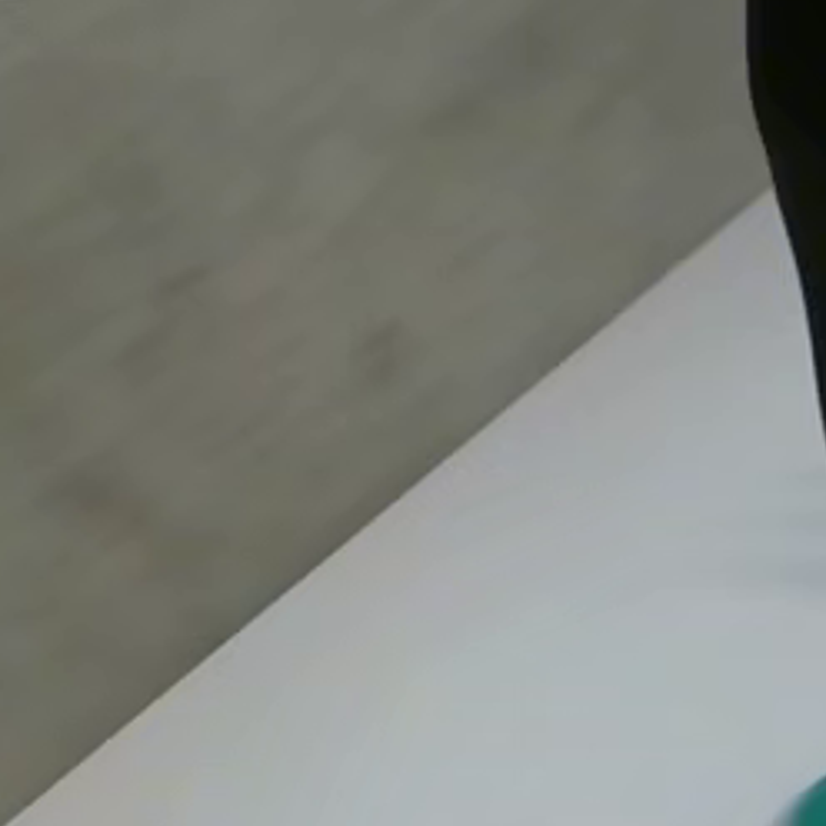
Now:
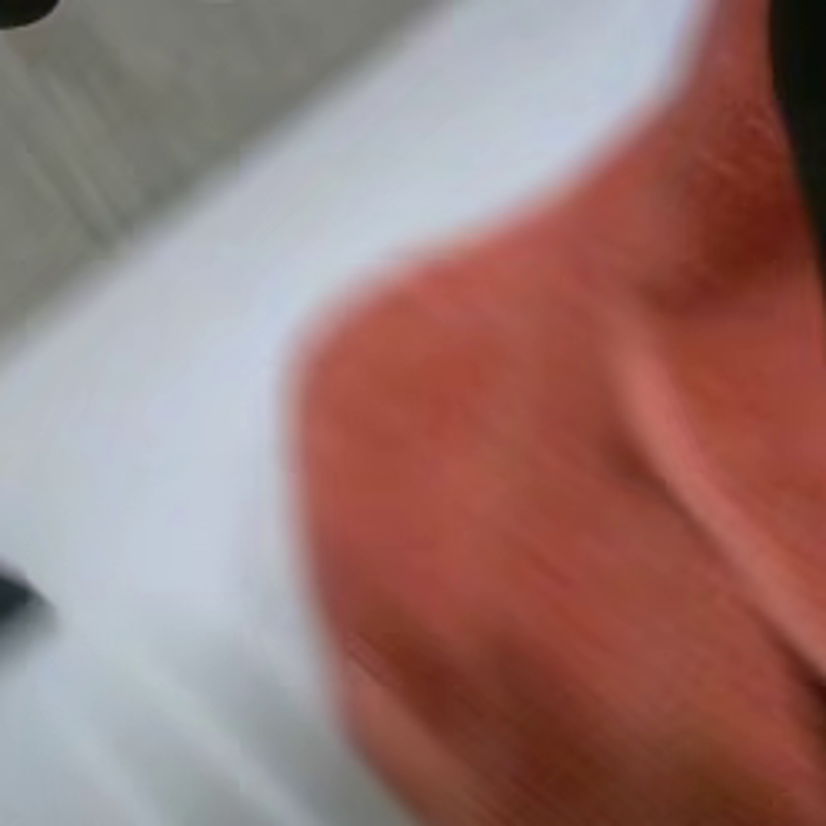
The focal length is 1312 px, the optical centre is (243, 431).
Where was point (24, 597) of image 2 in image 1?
out of view
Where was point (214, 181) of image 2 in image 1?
[252, 619]
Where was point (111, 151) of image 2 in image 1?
[147, 595]
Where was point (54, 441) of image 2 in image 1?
out of view
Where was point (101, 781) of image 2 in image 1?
out of view
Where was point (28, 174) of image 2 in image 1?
[63, 623]
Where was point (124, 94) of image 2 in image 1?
[160, 539]
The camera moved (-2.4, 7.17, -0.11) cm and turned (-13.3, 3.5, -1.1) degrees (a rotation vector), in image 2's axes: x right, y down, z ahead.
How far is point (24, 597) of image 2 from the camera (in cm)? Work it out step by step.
Match in image 1: out of view, so can't triangulate
Depth by eye ≈ 40.3 cm
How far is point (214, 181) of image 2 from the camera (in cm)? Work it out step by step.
Match in image 1: (252, 619)
Lens distortion: small
Corrected for the turn = (252, 619) rotated by (13.3, -3.5, 1.1) degrees = (171, 312)
Disparity in y = 312 - 181 = 131 px
Pixels from centre = 312 - 431 = -119 px
Depth = (focal length * move down - pixels from centre * move ahead) / disparity = (1312 * 7.17 - (-119) * (-0.11)) / 131 = (9407.04 - 13.09) / 131 = 9393.95 / 131 = 71.7 cm
